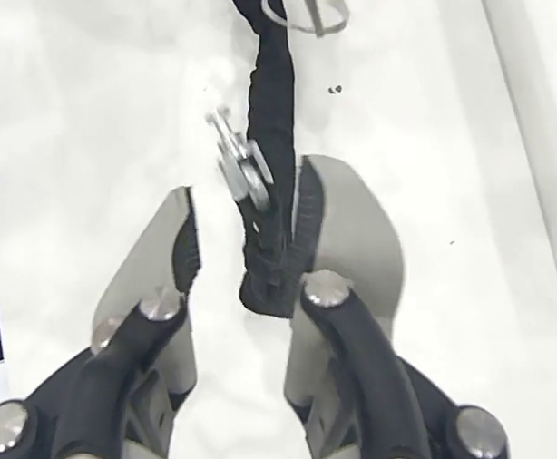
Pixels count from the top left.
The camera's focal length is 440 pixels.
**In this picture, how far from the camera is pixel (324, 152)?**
12 in

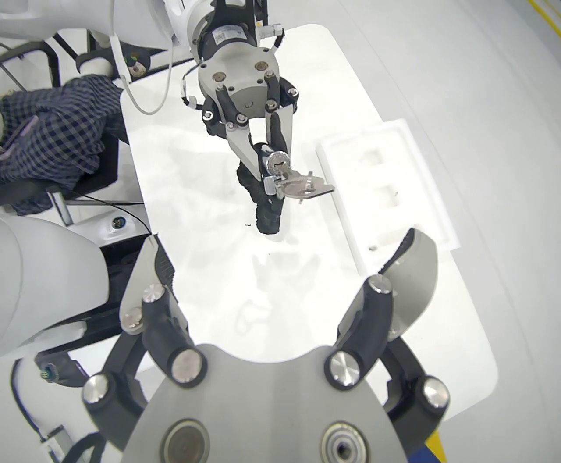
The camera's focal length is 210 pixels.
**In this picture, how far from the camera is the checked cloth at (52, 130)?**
17 in

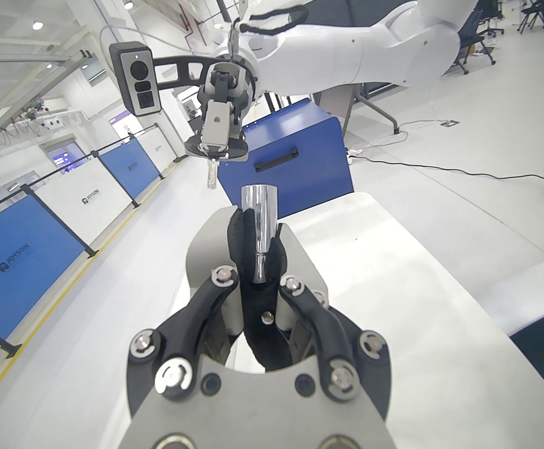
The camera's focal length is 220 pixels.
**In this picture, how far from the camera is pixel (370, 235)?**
20 in

